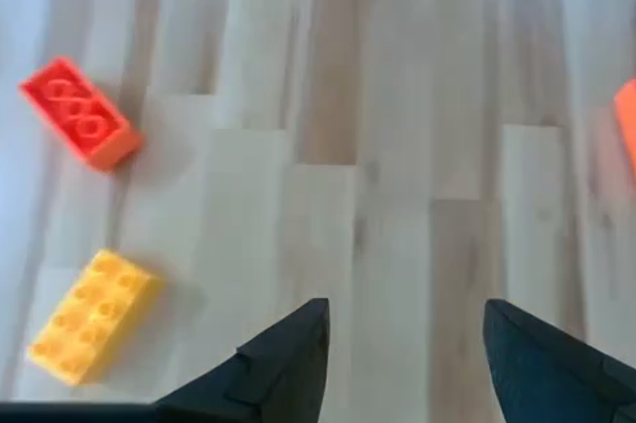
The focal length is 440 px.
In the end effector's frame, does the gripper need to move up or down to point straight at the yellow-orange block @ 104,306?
down
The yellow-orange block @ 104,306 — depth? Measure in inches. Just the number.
8.8
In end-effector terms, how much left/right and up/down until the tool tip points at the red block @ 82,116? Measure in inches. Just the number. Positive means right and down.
[-7.0, -1.6]
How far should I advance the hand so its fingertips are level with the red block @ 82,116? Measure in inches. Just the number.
6.3
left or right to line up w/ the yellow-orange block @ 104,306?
left
